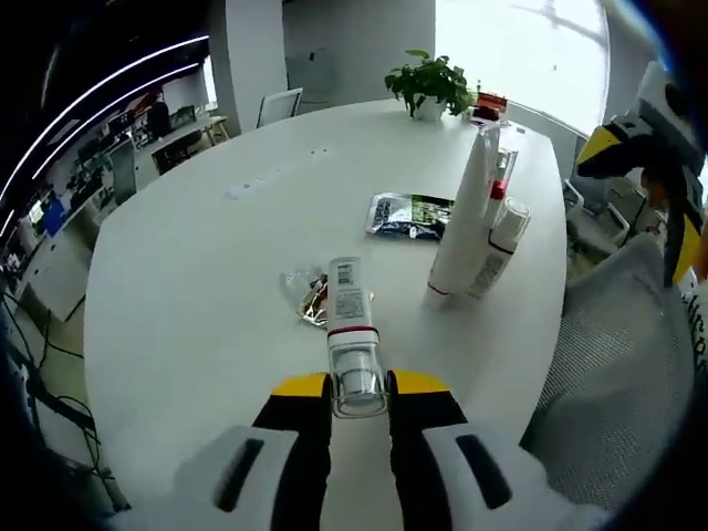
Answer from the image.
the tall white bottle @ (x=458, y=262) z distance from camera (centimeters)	17.9
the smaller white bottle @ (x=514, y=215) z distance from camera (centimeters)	15.7
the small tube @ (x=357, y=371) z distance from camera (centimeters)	10.3
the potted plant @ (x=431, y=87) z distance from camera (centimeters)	69.1
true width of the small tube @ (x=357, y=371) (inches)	1.1
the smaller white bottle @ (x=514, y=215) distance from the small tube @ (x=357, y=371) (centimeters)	16.6
